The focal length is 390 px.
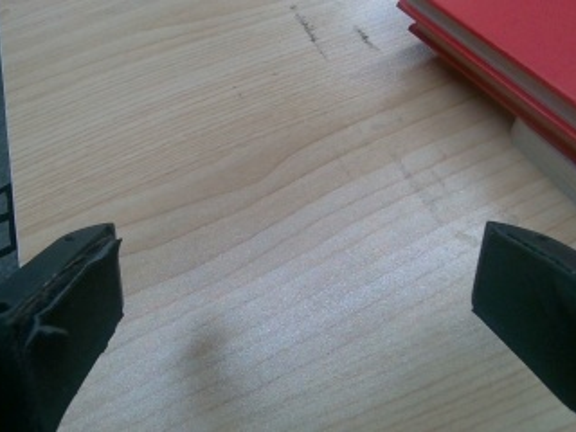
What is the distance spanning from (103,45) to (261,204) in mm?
130

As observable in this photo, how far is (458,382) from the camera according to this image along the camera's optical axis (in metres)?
0.116

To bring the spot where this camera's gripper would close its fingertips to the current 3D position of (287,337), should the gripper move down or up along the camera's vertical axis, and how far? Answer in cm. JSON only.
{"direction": "down", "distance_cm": 3.1}

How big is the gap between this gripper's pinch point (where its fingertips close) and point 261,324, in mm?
32

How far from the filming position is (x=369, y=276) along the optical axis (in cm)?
13.2

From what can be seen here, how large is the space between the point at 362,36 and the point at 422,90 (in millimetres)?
41

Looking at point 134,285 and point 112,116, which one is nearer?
point 134,285

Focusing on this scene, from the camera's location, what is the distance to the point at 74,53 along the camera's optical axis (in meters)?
0.195

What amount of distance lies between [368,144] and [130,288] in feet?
0.343

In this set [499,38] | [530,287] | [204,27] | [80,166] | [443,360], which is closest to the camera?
[530,287]

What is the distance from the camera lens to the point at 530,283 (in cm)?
8.1

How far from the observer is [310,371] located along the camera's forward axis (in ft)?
0.392

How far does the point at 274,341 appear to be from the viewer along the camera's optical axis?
12.4 cm

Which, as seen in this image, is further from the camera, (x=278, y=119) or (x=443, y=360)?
(x=278, y=119)

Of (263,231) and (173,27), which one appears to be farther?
(173,27)

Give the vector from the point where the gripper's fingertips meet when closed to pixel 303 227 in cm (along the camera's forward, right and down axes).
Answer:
(2.8, 0.5, -0.3)

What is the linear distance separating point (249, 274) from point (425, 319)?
0.190 ft

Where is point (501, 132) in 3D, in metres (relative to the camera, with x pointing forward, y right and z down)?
(0.154, 0.080, -0.032)

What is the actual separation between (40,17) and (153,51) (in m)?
0.084

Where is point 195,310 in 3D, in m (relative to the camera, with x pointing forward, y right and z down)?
(0.130, -0.032, 0.032)

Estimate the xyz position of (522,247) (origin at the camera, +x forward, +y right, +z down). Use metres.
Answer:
(0.082, 0.047, 0.006)

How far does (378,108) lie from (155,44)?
0.117 meters

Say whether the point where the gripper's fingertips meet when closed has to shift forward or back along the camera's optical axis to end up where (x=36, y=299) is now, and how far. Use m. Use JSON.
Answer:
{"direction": "back", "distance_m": 0.055}

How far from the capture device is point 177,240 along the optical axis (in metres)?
0.143

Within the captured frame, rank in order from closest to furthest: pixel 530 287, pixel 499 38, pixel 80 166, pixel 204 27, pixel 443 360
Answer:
1. pixel 530 287
2. pixel 443 360
3. pixel 499 38
4. pixel 80 166
5. pixel 204 27

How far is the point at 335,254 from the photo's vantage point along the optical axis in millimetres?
136

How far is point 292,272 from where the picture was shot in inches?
5.28
